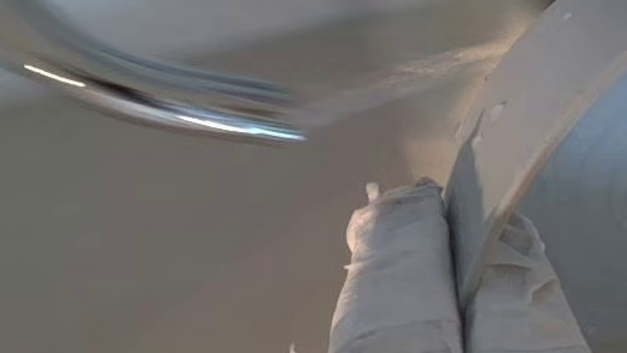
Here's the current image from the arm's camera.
(1) Need depth of the surface at (275, 270) from the camera.
1. 39.7 cm
2. 63.1 cm
Solution: 2
(2) Work out how far the surface at (272, 18) is from the camera's viewpoint.
1. 65.9 cm
2. 31.9 cm
Solution: 1
(3) I need to know if the surface at (88, 214) is closer than 130 cm to the camera.
1. Yes
2. No
Solution: 1
(4) Tell me the distance from the viewpoint to the surface at (241, 322).
1. 61.4 cm
2. 35.5 cm
3. 183.2 cm
4. 106.0 cm
Solution: 1
